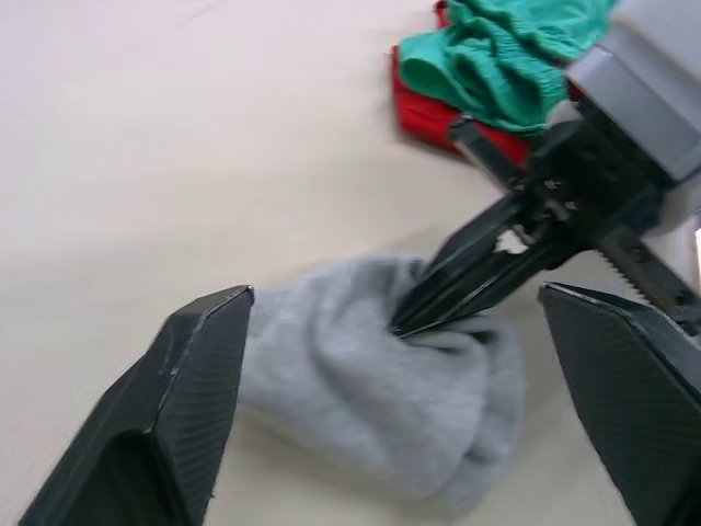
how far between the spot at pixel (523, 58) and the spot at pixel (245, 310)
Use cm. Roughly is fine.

Roughly 26 cm.

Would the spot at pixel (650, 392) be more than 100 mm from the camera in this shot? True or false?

False.

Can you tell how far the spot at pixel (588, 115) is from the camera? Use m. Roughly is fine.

Roughly 0.13 m.

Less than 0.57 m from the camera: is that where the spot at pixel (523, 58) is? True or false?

True.

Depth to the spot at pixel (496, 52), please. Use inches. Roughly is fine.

Roughly 11 in.

